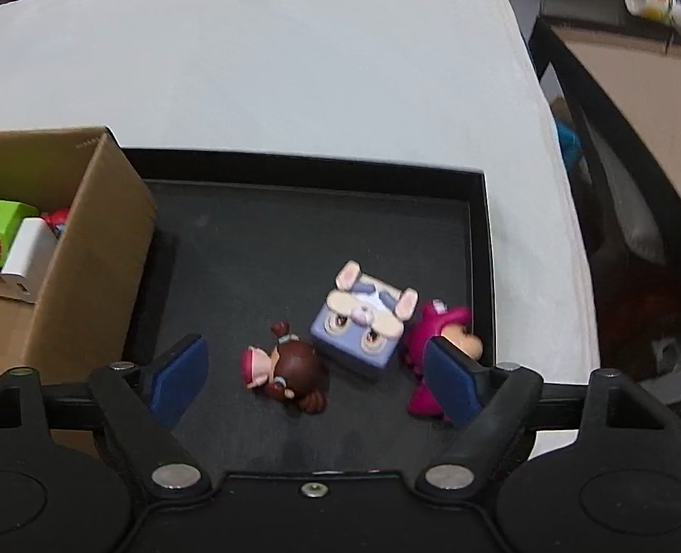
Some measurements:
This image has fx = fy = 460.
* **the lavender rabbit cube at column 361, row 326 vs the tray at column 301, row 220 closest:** the lavender rabbit cube
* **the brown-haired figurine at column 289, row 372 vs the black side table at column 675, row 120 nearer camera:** the brown-haired figurine
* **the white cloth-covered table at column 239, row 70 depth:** 15.6 inches
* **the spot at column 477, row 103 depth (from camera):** 14.5 inches
